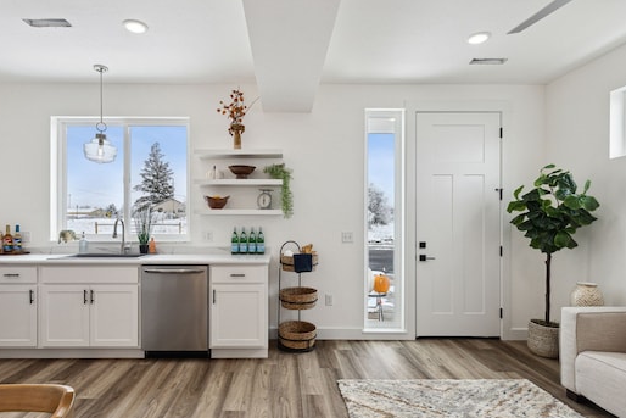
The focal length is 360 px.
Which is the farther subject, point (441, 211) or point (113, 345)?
point (441, 211)

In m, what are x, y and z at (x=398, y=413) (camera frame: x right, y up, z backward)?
(0.56, -1.37, -2.44)

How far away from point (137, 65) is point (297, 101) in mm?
1579

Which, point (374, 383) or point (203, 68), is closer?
point (374, 383)

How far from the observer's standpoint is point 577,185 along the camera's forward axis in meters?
3.78

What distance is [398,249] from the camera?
166 inches

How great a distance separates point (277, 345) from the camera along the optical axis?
12.0 ft

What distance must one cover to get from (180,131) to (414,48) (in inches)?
99.8

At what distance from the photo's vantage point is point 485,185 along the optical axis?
13.6 ft

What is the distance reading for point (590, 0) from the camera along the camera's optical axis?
8.72 ft

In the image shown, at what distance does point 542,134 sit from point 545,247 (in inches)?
55.4

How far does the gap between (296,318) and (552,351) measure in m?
2.45

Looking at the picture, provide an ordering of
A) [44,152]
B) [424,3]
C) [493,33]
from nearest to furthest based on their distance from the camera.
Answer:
[424,3], [493,33], [44,152]

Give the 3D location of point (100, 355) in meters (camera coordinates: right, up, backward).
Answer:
(-2.02, -1.39, -3.26)

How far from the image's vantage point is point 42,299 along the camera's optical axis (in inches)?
124

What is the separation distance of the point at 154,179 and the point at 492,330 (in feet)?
13.5

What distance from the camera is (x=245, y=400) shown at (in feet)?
8.42

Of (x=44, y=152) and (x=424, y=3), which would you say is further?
(x=44, y=152)

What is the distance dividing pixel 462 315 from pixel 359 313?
1.12 m

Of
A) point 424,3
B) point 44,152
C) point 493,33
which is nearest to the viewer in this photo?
point 424,3

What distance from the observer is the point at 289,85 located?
3.21m

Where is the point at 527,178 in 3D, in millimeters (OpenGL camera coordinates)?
(2325, 327, -4187)

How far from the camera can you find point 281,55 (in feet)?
8.60
